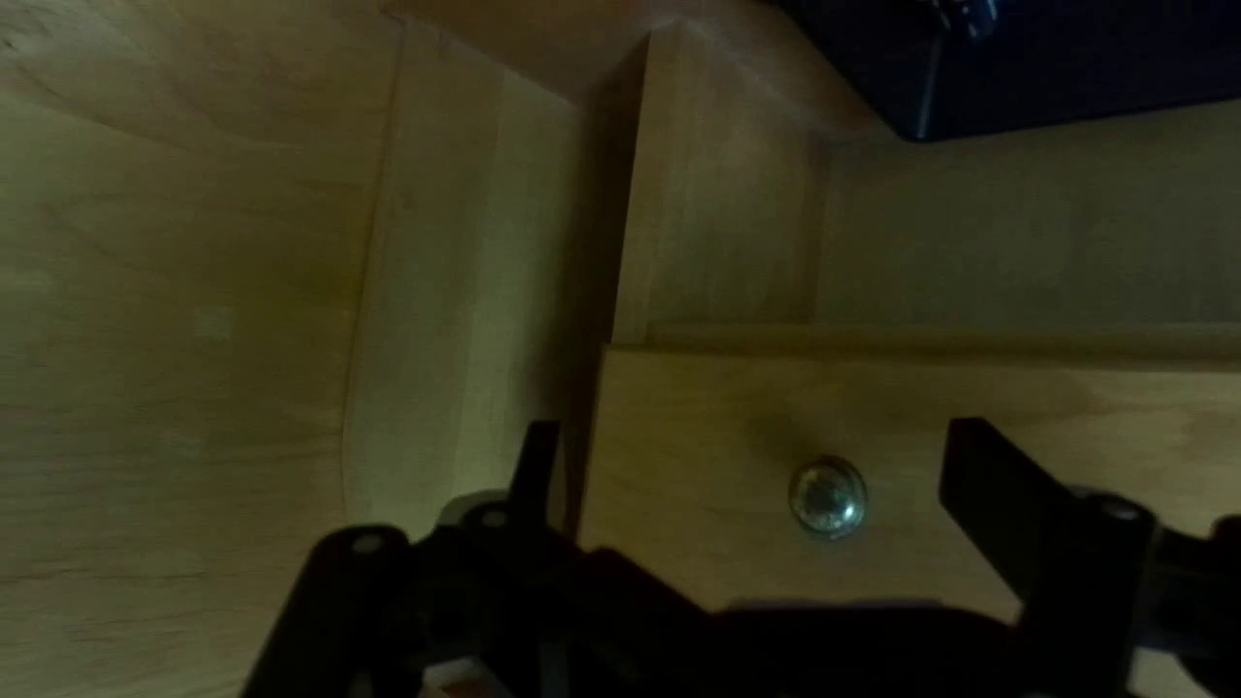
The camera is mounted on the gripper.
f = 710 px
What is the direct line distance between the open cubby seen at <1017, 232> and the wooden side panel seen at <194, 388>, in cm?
Best guess: 34.8 centimetres.
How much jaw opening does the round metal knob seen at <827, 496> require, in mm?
roughly 20 millimetres
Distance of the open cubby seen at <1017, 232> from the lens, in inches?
Looks like 12.6 inches.
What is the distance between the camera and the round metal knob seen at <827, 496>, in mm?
The round metal knob seen at <827, 496> sits about 182 millimetres away.
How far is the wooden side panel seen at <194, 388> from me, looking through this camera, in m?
0.266 metres or so.
